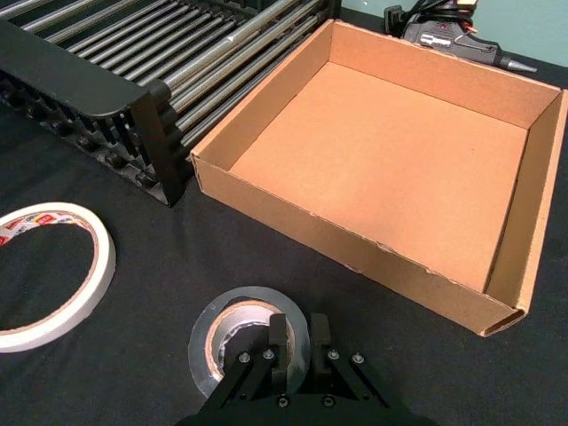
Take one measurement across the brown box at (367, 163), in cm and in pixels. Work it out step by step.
Real size ≈ 20.2 cm
Endpoints: (223, 119), (547, 220)
Size in pixels = √((547 − 223)² + (220 − 119)²) = 339 px
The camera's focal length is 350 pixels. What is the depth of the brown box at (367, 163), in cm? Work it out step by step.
Depth = focal length × real size ÷ size in pixels = 350 × 20.2 ÷ 339 = 20.9 cm
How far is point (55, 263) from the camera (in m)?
0.22
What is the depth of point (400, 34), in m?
0.35
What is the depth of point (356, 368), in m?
0.15
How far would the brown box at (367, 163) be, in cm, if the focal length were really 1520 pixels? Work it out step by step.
Depth = focal length × real size ÷ size in pixels = 1520 × 20.2 ÷ 339 = 90.6 cm
